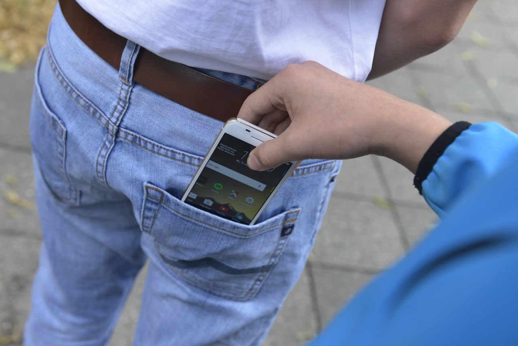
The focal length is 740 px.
the smartphone physical width ... 0.072 m
Euclidean the smartphone located at (236, 176)–the jeans back pocket located at (214, 245) ... 0.068 m
depth at the smartphone ... 0.688 m
depth to the jeans back pocket located at (214, 245) ... 0.690 m
